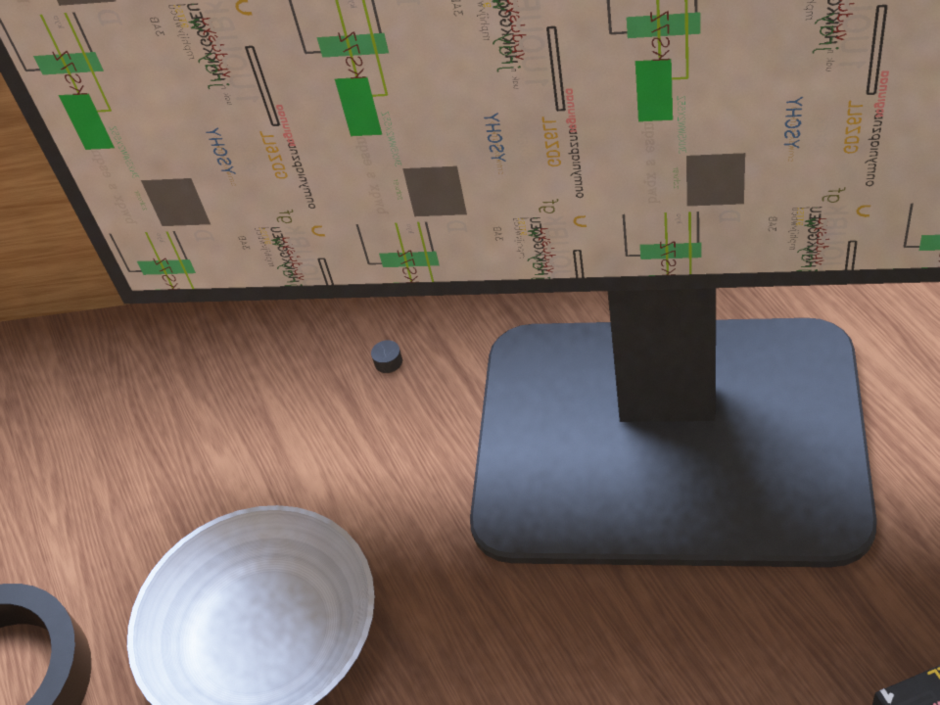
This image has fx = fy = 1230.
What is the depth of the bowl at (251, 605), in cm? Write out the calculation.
True size ≈ 13.3 cm
Edge pixels: (134, 605), (373, 605)
Size in the image = 373 − 134 = 239 px
Distance from the camera = focal length × true size ÷ size in the image = 1230 × 13.3 ÷ 239 = 68.4 cm
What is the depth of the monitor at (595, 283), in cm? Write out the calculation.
True size ≈ 39.8 cm
Edge pixels: (113, 283), (892, 283)
Size in the image = 892 − 113 = 779 px
Distance from the camera = focal length × true size ÷ size in the image = 1230 × 39.8 ÷ 779 = 62.8 cm
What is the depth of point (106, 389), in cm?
80.8
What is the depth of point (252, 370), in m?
0.800
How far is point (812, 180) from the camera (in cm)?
54.9
